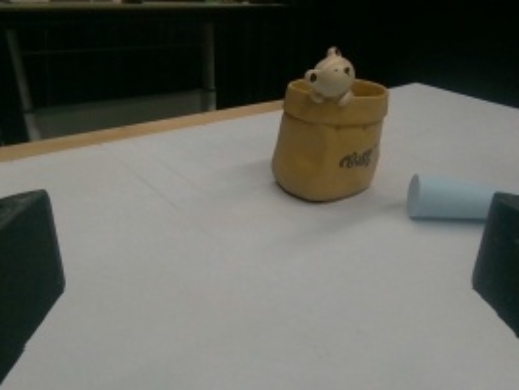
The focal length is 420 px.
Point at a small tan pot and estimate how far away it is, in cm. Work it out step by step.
Pixel: (327, 145)
Endpoints: (281, 131), (378, 147)
Apparent size = √((378 - 281)² + (147 - 131)²) = 98 px
Actual size ≈ 7.4 cm
Distance from the camera = focal length · actual size / apparent size = 420 · 7.4 / 98 = 31.7 cm
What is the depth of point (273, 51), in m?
1.943
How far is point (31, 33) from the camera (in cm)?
144.3
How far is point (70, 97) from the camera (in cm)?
160.8
